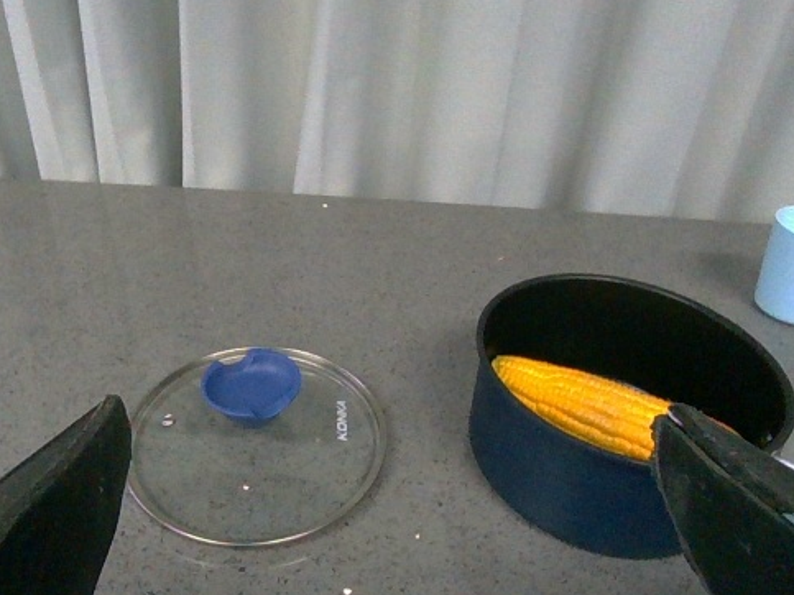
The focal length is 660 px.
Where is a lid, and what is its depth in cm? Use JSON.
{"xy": [226, 480], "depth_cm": 39.2}
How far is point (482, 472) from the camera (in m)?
0.40
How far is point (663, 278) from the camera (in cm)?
60.1
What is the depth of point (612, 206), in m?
0.71
